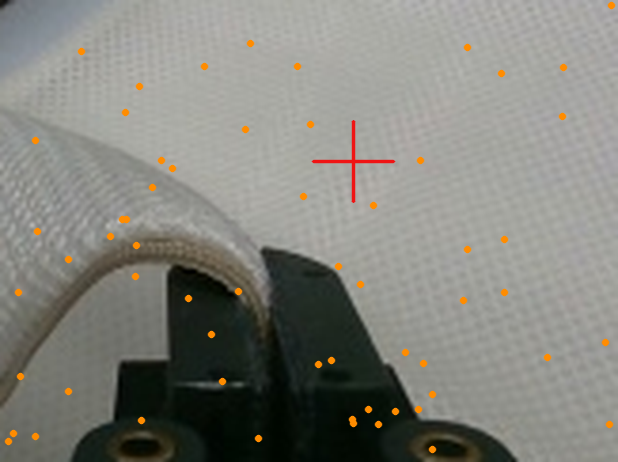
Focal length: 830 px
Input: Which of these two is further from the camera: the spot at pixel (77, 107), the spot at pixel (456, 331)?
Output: the spot at pixel (77, 107)
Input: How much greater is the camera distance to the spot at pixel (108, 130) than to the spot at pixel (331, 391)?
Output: approx. 194 millimeters
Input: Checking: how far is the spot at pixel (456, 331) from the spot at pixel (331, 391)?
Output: approx. 134 millimeters
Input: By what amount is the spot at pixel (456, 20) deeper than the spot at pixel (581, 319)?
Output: approx. 91 millimeters
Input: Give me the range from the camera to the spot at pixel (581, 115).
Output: approx. 263 millimeters
